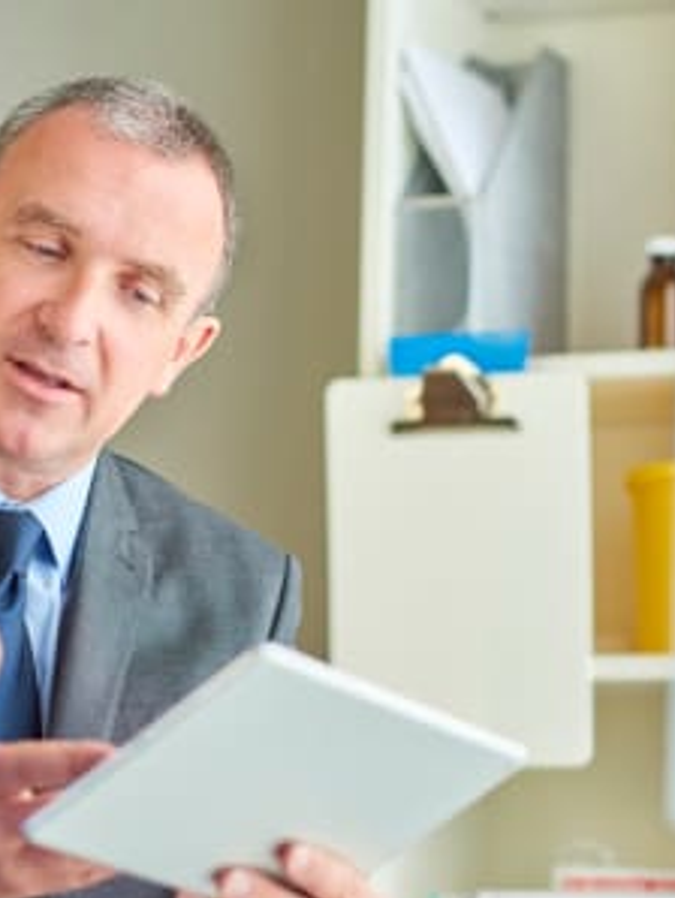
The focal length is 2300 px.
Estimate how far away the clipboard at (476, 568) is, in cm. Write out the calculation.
Opposite edges: (533, 372), (533, 767)
Real size ≈ 39.7 cm
Apparent size = 767 − 372 = 395 px
Distance = focal length × real size / apparent size = 2300 × 39.7 / 395 = 231.2 cm
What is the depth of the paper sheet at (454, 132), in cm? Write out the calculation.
Opposite edges: (403, 50), (483, 187)
Real size ≈ 16.8 cm
Apparent size = √((483 − 403)² + (187 − 50)²) = 159 px
Distance = focal length × real size / apparent size = 2300 × 16.8 / 159 = 243.0 cm
